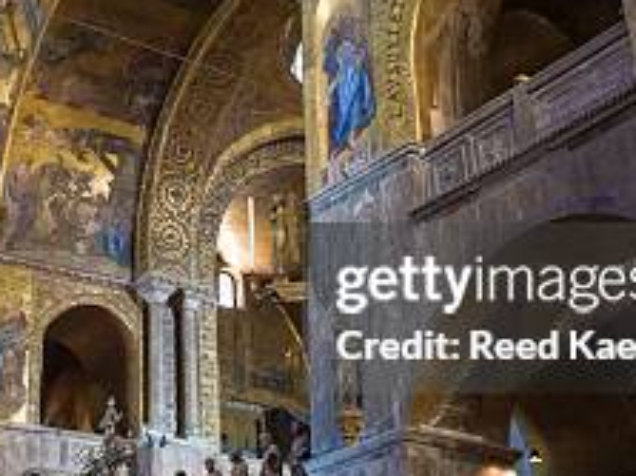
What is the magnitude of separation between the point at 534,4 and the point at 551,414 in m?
4.91

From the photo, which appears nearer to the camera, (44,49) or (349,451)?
(349,451)

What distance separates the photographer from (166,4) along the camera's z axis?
18.5m

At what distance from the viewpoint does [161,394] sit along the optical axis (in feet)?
60.5

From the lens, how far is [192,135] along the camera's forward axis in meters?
19.8

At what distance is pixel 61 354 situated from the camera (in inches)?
837

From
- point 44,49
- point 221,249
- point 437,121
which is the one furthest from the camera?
point 221,249

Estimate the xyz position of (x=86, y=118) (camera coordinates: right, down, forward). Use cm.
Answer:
(-393, -203, 1934)

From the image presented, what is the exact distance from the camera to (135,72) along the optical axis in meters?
19.2

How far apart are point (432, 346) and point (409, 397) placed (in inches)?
19.2

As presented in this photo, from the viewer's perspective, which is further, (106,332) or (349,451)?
(106,332)

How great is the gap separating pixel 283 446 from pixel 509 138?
12.5 meters

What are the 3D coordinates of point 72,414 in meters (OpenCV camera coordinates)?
(-4.49, 3.23, 21.15)

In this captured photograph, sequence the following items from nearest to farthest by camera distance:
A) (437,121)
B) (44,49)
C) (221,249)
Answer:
(437,121), (44,49), (221,249)

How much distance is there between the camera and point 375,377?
403 inches

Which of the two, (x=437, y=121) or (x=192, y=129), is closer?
(x=437, y=121)

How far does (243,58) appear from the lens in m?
19.1

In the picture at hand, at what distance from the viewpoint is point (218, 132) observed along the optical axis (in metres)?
19.9

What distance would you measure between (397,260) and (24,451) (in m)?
9.20

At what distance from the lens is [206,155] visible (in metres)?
20.0

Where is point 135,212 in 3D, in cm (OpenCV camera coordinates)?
(-315, -43, 1985)

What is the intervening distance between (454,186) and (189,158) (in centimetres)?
1029

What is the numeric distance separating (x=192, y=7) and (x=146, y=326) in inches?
210
